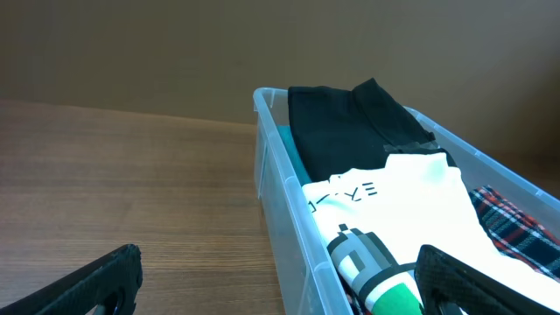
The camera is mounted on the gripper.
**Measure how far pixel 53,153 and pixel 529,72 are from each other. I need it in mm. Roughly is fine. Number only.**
988

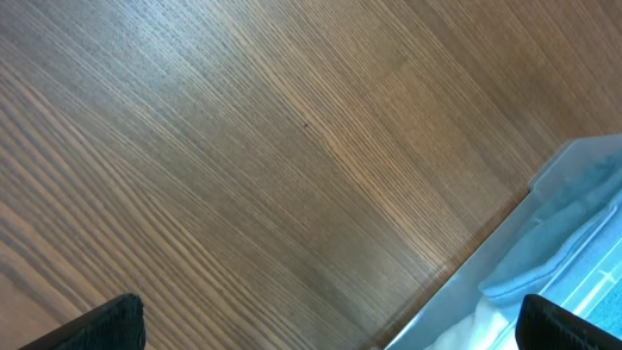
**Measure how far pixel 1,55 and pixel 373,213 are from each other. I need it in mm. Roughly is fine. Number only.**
289

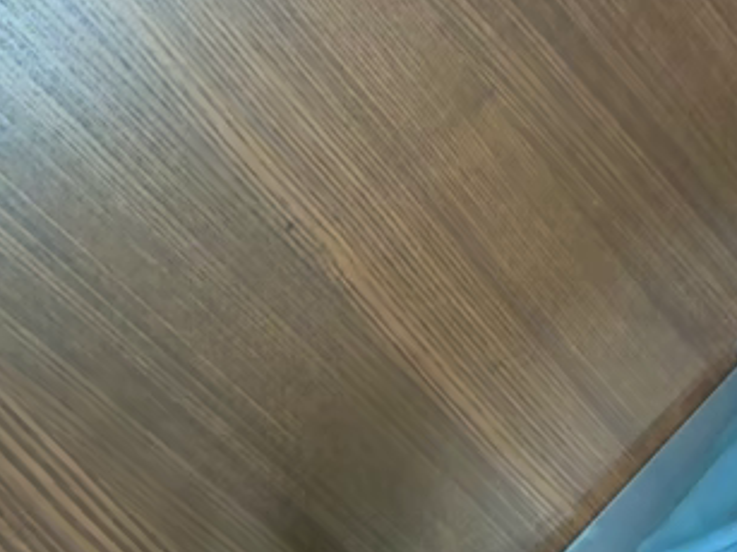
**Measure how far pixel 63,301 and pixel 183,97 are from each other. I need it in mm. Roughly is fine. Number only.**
89

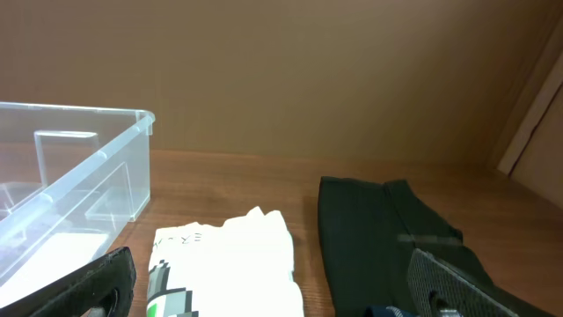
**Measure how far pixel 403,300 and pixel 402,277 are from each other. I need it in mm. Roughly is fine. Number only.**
27

